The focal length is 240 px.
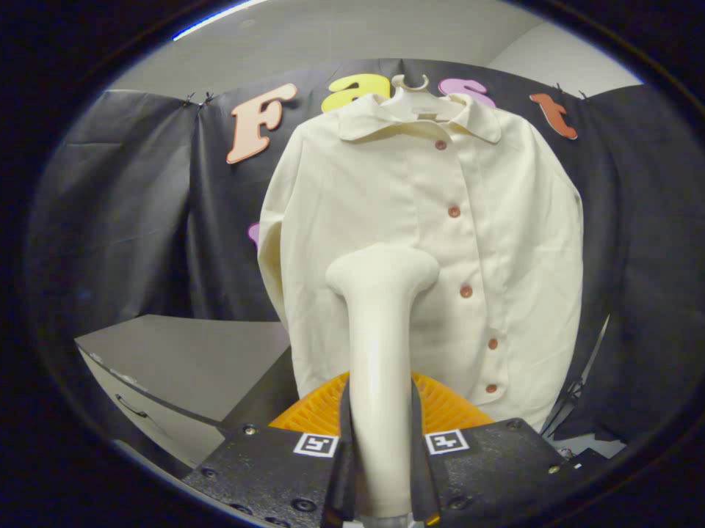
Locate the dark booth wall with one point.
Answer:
(136,213)

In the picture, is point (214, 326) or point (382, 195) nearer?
point (382, 195)

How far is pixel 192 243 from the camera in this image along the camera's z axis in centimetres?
64.2

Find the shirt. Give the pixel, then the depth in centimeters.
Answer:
(422, 242), 23.8 centimeters

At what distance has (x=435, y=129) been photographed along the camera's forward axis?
9.15 inches

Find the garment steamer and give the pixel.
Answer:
[378,352]

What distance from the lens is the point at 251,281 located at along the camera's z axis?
68.9cm

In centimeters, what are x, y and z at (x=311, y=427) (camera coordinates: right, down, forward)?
(-1.9, 7.5, 7.5)

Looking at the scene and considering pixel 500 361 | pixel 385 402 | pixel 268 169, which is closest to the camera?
pixel 385 402

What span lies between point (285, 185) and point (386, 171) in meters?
0.128

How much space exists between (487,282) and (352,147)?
0.772 feet

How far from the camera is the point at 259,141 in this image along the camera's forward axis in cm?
62.0

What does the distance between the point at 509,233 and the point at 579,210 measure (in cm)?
15.4

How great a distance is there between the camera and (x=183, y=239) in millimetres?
621

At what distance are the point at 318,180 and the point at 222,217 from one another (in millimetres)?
557

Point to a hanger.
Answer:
[413,92]

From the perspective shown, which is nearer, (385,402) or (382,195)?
(385,402)

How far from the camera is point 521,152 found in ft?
0.726

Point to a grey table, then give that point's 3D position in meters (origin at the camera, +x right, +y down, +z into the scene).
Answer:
[202,356], at (-0.211, 0.138, 0.259)

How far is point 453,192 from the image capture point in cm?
23.6

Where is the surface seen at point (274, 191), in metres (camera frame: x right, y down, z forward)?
(-0.103, -0.108, 0.288)

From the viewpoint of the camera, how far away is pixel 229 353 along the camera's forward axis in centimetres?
27.3
